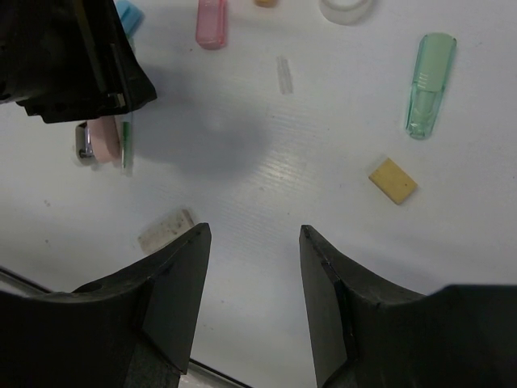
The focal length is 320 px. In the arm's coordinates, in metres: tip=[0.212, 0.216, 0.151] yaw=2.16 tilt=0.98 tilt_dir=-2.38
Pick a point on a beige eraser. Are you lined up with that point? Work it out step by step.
Beige eraser: pixel (396, 183)
Going straight down, the gripper lands at: (296, 226)
Offset right in the picture ≈ 0.082 m
Offset up in the picture ≈ 0.035 m
Picture right, in the arm's axes = (cos(yaw), sin(yaw)) = (cos(2.16), sin(2.16)) = (-0.556, 0.831)
Picture up, in the arm's axes = (-sin(yaw), cos(yaw)) = (-0.831, -0.556)
Move = offset right × picture right + offset up × picture up = 0.082 × (-0.556, 0.831) + 0.035 × (-0.831, -0.556) = (-0.075, 0.049) m
New position = tip + move = (0.212, 0.216) + (-0.075, 0.049) = (0.137, 0.265) m
Length of the move = √((-0.075)² + 0.049²) = 0.090 m
Lined up (within 0.02 m)? 0.090 ≥ 0.02, so no
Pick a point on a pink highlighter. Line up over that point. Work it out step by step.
Pink highlighter: pixel (211, 30)
Going straight down, the gripper lands at: (296, 226)
Offset right in the picture ≈ -0.077 m
Offset up in the picture ≈ 0.181 m
Picture right, in the arm's axes = (cos(yaw), sin(yaw)) = (cos(2.16), sin(2.16)) = (-0.556, 0.831)
Picture up, in the arm's axes = (-sin(yaw), cos(yaw)) = (-0.831, -0.556)
Move = offset right × picture right + offset up × picture up = -0.077 × (-0.556, 0.831) + 0.181 × (-0.831, -0.556) = (-0.108, -0.165) m
New position = tip + move = (0.212, 0.216) + (-0.108, -0.165) = (0.104, 0.051) m
Length of the move = √((-0.108)² + (-0.165)²) = 0.197 m
Lined up already (within 0.02 m)? 0.197 ≥ 0.02, so no
